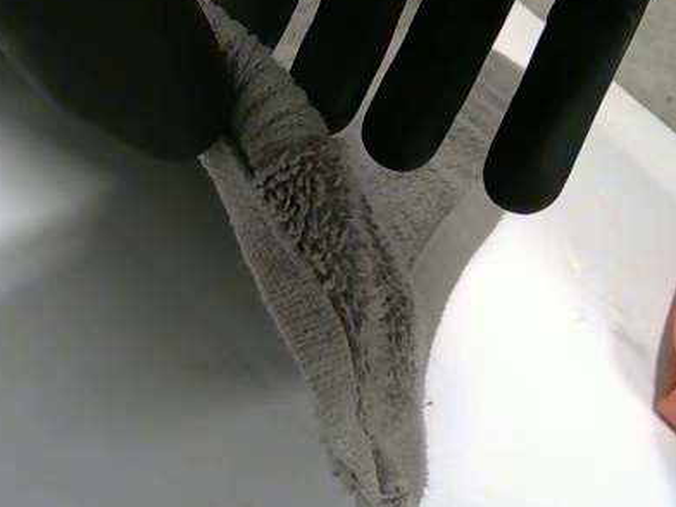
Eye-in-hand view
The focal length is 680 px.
depth margin pixel [121, 290] over pixel [600, 6]: 4.4 cm
depth margin pixel [469, 302] over pixel [12, 433]: 10.8 cm
distance from camera to pixel [590, 328]: 27.2 cm
